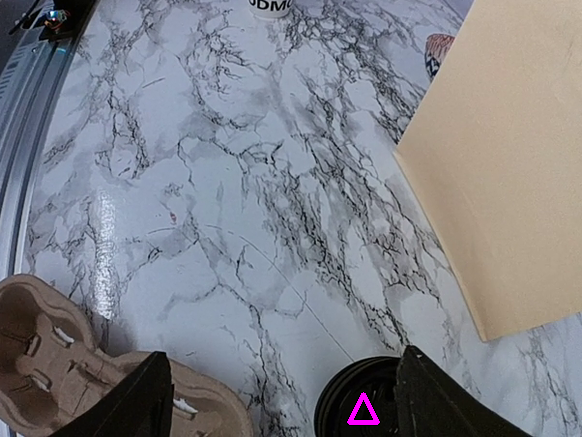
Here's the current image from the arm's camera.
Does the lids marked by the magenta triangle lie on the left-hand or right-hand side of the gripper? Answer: right
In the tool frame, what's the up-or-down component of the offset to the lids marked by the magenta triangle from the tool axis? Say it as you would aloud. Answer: down: twelve centimetres
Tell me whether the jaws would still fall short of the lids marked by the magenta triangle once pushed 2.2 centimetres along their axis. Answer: yes
